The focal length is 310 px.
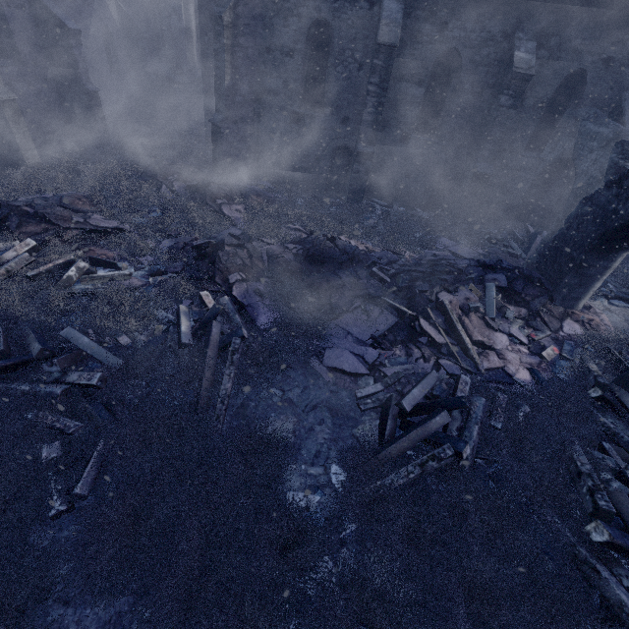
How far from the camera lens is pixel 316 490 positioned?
4156 mm

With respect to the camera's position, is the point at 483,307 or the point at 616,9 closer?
the point at 483,307

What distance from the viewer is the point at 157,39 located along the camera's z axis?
17.5 meters

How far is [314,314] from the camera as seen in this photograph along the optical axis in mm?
6637

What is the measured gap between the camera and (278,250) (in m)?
8.02

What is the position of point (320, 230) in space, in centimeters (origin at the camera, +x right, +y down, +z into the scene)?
(20, -267, 1001)

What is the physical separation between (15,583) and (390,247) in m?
9.61

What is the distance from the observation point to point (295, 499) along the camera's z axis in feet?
13.2

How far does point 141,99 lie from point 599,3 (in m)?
20.9

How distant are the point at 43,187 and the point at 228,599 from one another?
11.6 m

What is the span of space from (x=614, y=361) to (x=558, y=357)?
1.01 m

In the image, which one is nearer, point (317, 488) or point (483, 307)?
point (317, 488)

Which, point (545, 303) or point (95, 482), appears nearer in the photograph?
point (95, 482)

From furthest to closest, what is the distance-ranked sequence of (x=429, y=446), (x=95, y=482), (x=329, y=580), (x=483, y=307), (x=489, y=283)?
(x=489, y=283) > (x=483, y=307) > (x=429, y=446) > (x=95, y=482) > (x=329, y=580)

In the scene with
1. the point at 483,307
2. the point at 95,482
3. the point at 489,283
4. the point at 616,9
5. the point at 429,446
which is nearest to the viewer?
the point at 95,482

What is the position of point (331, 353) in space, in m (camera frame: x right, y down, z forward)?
(0.32, 0.73, 5.88)

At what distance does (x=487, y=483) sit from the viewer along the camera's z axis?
4.49 m

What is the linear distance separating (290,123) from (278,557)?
1297cm

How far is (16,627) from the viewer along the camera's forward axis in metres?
2.82

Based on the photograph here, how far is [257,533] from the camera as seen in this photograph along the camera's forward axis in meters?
3.48

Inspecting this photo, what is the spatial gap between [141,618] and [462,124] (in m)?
14.8

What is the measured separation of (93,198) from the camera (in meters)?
9.20

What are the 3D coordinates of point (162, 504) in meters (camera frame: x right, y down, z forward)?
(-1.71, 2.14, 3.55)
